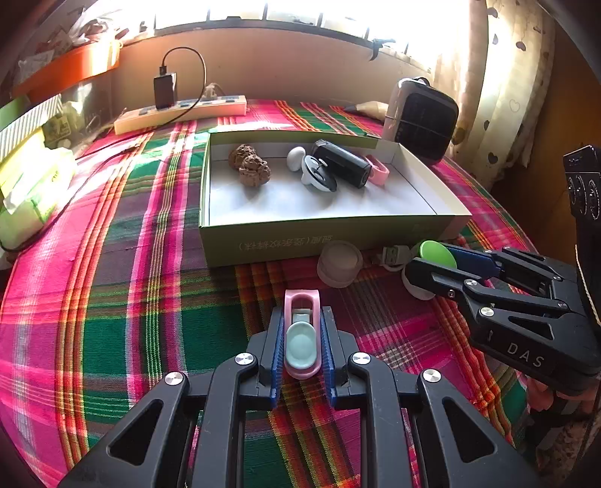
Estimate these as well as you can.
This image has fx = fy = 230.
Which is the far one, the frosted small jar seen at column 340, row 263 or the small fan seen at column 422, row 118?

The small fan.

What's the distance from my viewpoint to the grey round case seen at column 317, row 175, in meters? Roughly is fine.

Roughly 0.20 m.

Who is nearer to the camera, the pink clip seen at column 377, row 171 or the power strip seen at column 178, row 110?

Closer: the pink clip

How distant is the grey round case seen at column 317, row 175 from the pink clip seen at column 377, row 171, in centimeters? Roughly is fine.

The distance is about 8 cm.

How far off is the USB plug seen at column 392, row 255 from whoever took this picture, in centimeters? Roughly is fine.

About 16 cm from the camera.

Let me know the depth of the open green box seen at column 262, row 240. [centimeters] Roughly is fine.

Depth: 13 cm.

